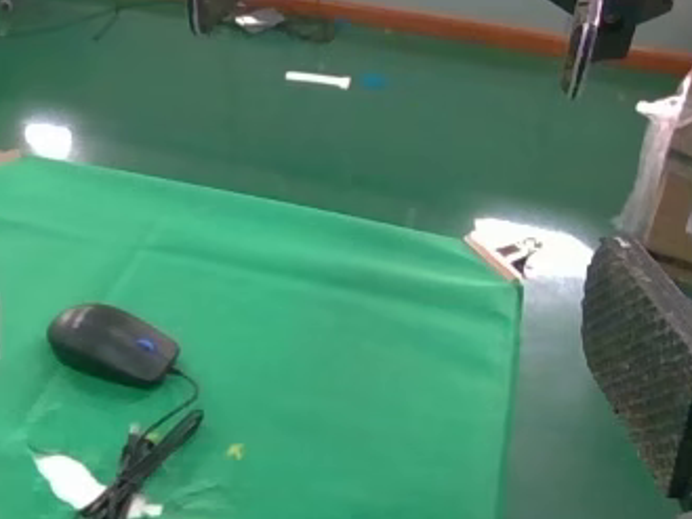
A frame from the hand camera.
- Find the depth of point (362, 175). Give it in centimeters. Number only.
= 236.4
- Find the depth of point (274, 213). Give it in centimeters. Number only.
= 87.7
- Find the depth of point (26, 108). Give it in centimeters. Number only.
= 253.7
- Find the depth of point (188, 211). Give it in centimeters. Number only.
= 86.7
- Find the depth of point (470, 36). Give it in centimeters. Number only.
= 309.3
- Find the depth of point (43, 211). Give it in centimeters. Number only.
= 84.4
